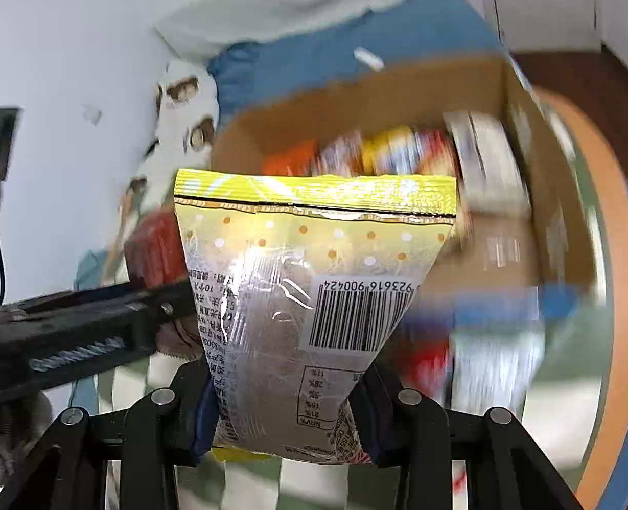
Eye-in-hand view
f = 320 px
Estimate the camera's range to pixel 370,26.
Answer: Approx. 107.9 cm
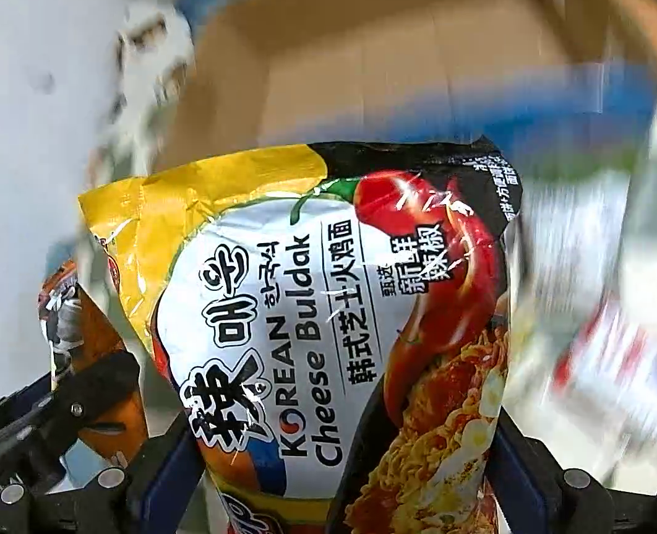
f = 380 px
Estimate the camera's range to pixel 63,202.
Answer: Approx. 103.3 cm
